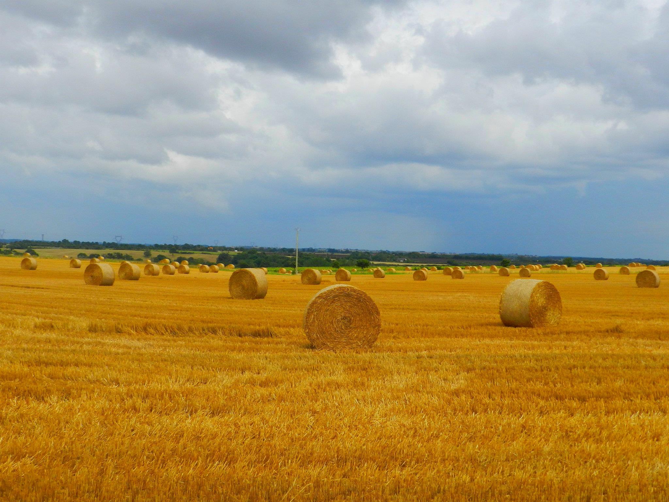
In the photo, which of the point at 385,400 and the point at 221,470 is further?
the point at 385,400

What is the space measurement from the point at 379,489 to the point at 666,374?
240 inches

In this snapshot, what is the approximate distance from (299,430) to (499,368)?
4.21 meters

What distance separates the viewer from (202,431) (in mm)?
5598

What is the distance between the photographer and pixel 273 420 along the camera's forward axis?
6.02m

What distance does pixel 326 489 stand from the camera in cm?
442

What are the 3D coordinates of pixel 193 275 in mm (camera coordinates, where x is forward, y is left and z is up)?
(50156, 11528, -2017)

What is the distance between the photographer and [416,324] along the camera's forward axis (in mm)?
16078

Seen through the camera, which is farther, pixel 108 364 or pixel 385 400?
pixel 108 364

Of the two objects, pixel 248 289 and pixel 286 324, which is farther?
pixel 248 289

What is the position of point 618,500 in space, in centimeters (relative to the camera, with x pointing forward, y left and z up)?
(431, -200, -175)

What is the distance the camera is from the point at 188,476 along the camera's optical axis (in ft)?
15.0

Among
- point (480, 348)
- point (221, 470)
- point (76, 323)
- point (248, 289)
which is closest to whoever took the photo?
point (221, 470)

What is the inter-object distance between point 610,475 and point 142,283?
32.9m

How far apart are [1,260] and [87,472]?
211 ft

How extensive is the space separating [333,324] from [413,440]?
23.4 feet

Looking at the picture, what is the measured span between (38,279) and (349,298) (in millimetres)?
29946

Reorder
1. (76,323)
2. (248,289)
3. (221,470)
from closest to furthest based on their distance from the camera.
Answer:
(221,470)
(76,323)
(248,289)

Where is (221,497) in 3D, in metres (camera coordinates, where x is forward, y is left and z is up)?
(4.23, 0.78, -1.70)

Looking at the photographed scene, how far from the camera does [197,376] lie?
797 centimetres

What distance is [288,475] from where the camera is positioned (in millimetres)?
4660

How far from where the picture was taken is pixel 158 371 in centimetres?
823

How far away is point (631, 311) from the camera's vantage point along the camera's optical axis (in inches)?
793
